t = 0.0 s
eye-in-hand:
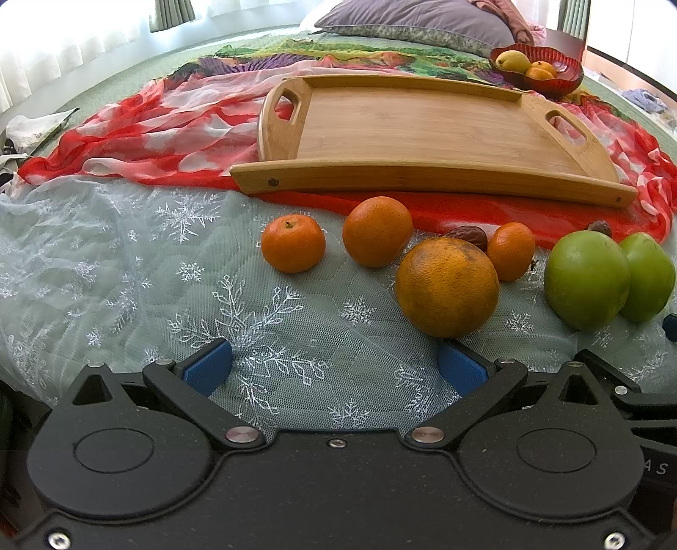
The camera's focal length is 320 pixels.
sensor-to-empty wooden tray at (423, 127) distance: 11.3 in
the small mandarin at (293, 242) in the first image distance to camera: 6.4 in
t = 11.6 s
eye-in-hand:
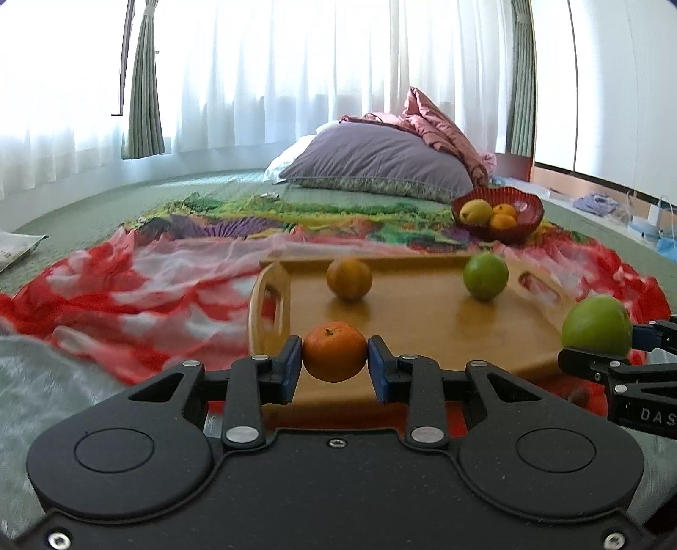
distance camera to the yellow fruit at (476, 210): 24.2 in
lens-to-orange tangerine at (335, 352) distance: 5.2 in
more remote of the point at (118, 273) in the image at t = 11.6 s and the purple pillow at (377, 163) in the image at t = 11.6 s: The purple pillow at (377, 163) in the image at t = 11.6 s
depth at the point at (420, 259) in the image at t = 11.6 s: 17.2 in
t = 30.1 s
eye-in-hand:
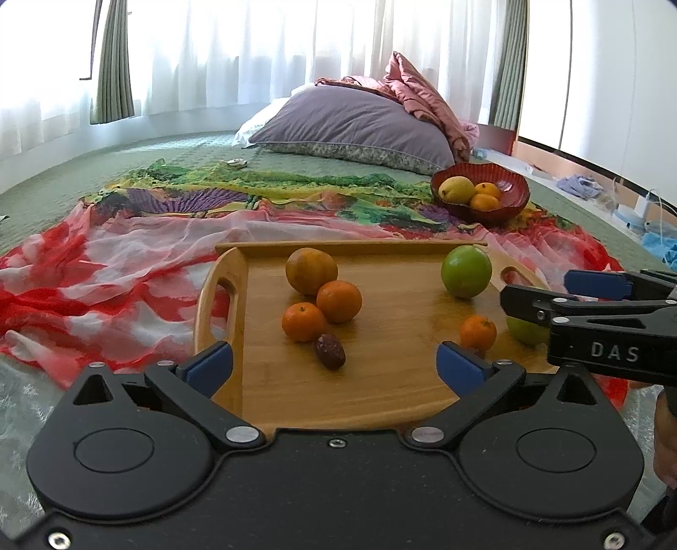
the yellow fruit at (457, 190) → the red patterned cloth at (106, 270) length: 23.8 in
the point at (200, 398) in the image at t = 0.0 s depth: 2.8 in
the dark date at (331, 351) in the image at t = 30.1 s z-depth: 9.2 in
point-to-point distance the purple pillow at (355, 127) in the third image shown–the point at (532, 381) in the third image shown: 37.4 in
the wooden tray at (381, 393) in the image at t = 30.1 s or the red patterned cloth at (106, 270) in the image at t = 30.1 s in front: The wooden tray
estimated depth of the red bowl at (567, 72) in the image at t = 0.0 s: 17.1 in
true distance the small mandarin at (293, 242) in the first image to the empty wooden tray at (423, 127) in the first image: 8.2 in
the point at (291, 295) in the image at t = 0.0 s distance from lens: 6.5 in
